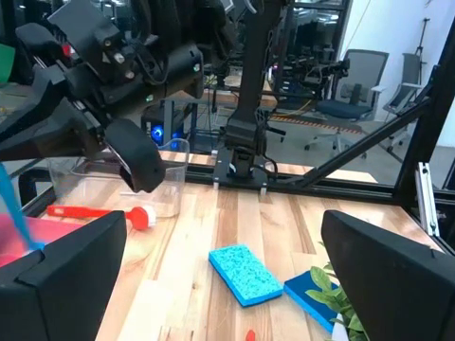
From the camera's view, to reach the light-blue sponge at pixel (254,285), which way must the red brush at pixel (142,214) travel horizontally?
right
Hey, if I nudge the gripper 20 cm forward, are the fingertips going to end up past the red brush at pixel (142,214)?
No.
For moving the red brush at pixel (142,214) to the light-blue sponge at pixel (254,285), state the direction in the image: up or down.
down
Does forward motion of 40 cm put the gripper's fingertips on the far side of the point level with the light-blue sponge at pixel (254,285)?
Yes.
